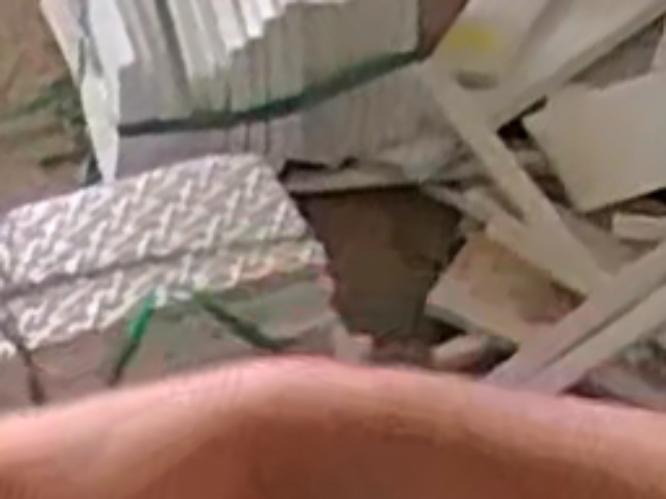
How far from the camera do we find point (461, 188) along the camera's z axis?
3.684 ft

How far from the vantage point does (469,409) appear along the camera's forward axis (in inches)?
17.92

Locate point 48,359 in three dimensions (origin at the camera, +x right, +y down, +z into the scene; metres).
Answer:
(-0.137, 0.053, 0.865)

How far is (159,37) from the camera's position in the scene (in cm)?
108.4

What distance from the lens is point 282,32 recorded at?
1056 mm

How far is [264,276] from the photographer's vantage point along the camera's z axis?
2.954 ft

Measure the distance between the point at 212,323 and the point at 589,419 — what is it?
45.2 centimetres

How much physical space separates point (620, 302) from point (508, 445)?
55.0 centimetres

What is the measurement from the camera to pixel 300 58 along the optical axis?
1.072 m

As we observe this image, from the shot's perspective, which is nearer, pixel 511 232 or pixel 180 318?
pixel 180 318

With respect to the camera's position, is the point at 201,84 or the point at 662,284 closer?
the point at 662,284

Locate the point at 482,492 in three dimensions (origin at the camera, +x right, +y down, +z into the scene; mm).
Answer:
(39, 63, 448)

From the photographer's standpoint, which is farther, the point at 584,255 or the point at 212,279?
the point at 584,255

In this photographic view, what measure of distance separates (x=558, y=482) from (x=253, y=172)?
0.545 m

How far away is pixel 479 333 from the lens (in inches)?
39.22

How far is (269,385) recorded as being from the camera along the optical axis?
45.5cm

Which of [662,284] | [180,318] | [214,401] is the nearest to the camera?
[214,401]

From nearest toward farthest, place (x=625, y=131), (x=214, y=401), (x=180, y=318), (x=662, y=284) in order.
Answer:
(x=214, y=401) → (x=180, y=318) → (x=662, y=284) → (x=625, y=131)

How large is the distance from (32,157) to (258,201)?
26.9 centimetres

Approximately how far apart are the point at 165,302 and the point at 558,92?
1.268 feet

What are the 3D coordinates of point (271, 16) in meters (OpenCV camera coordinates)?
(-0.037, -0.142, 1.066)

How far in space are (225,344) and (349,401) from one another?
44.7cm

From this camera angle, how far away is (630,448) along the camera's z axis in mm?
448
